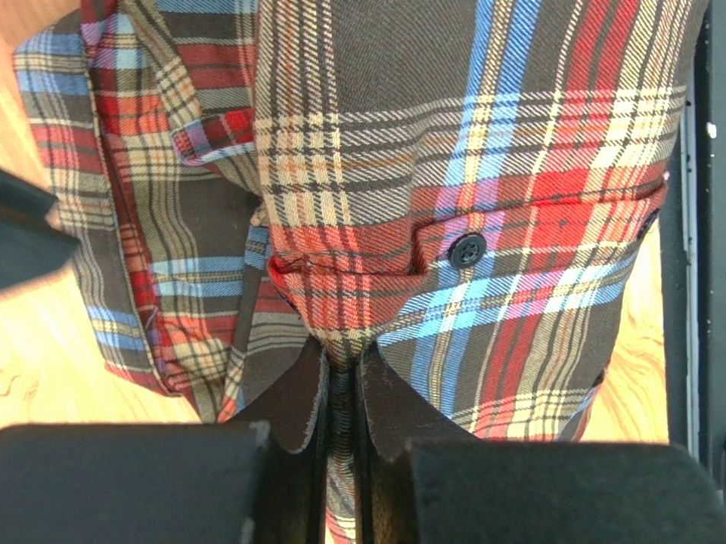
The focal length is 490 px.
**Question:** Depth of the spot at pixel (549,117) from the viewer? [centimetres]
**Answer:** 11.8

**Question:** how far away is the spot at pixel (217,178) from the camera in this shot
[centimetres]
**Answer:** 21.8

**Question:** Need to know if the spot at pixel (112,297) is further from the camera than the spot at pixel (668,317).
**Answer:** no

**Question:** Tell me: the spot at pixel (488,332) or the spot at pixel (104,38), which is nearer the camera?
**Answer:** spot at pixel (488,332)

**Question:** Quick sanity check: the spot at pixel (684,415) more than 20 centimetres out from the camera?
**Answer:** yes

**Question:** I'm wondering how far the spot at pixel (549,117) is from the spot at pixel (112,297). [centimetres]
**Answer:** 20.0

